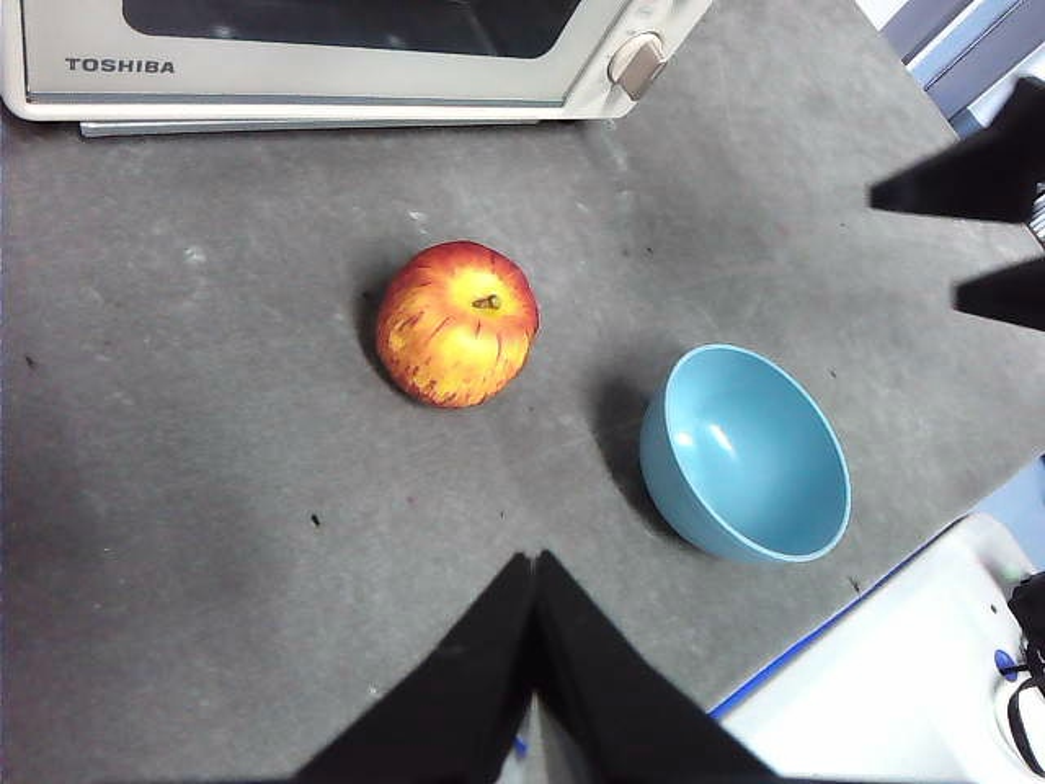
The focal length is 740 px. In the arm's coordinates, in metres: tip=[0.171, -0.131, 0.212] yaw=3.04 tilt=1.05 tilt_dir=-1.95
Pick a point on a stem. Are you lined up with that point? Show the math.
Stem: at (484, 302)
Going straight down, the gripper lands at: (302, 772)
Offset right in the image ≈ 0.035 m
Offset up in the image ≈ 0.182 m
Image right, in the arm's axes = (cos(yaw), sin(yaw)) = (cos(3.04), sin(3.04)) = (-0.995, 0.101)
Image up, in the arm's axes = (-sin(yaw), cos(yaw)) = (-0.101, -0.995)
Move = offset right × image right + offset up × image up = 0.035 × (-0.995, 0.101) + 0.182 × (-0.101, -0.995) = (-0.053, -0.178) m
New position = tip + move = (0.171, -0.131) + (-0.053, -0.178) = (0.118, -0.309) m
Distance to move = √((-0.053)² + (-0.178)²) = 0.186 m
Lined up (within 0.02 m)? 0.186 ≥ 0.02, so no
